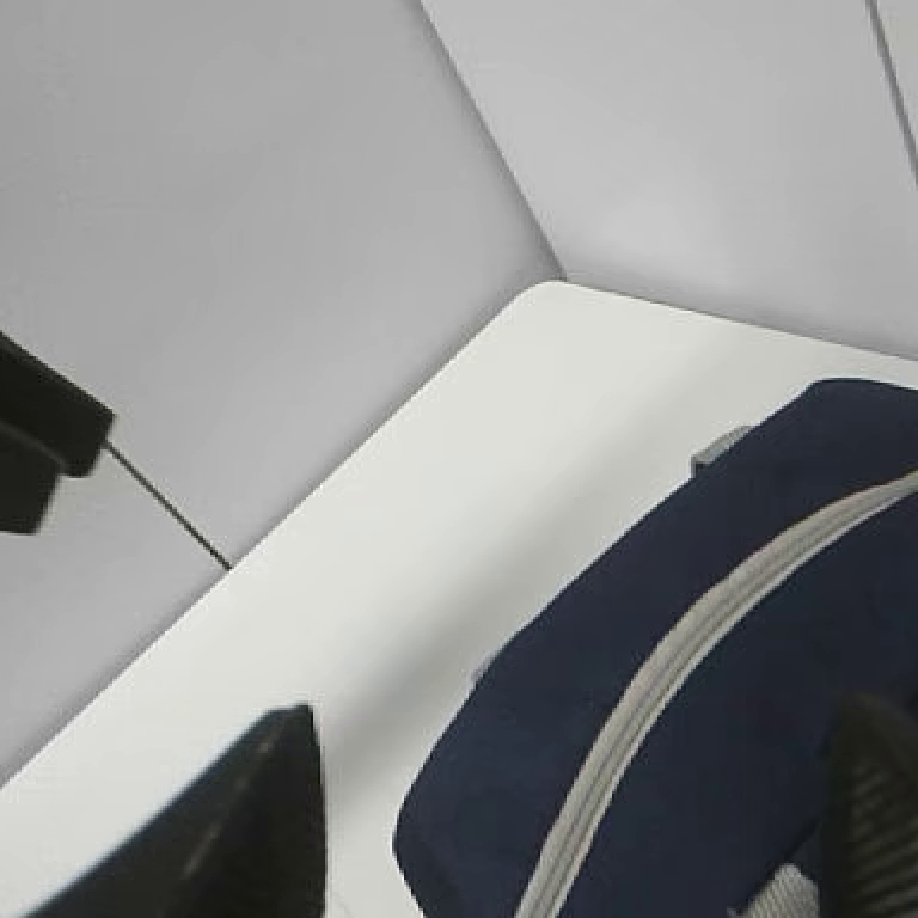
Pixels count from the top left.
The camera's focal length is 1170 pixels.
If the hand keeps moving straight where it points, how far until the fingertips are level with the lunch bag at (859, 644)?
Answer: About 15.0 cm.
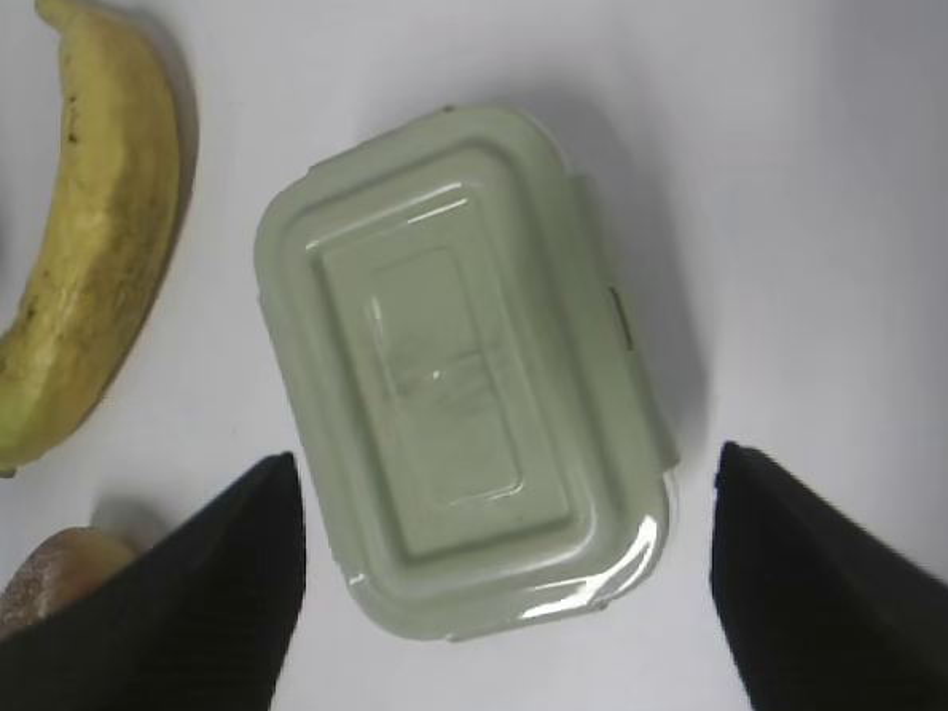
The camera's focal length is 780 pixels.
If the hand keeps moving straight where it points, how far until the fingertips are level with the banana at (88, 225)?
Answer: About 17.5 cm.
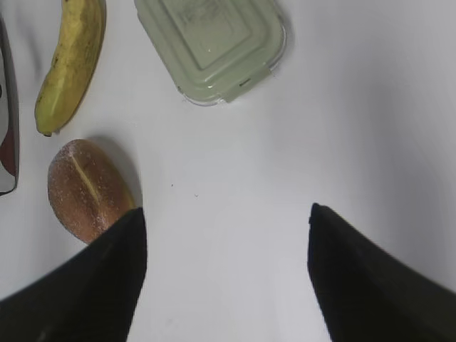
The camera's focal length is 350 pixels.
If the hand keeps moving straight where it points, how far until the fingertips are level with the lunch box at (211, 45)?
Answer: About 21.0 cm.
